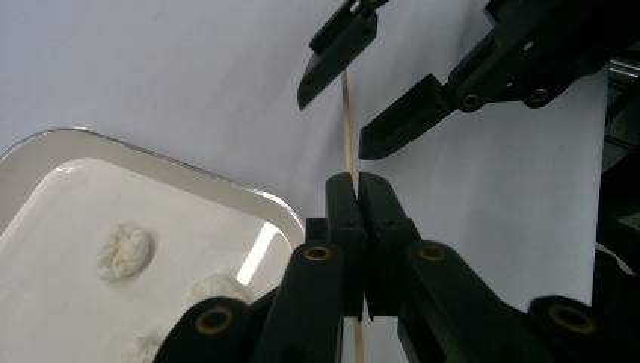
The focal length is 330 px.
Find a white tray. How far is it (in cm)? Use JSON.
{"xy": [85, 183], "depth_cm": 16.0}
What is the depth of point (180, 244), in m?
0.150
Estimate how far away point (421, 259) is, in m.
0.065
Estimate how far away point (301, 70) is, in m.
0.189
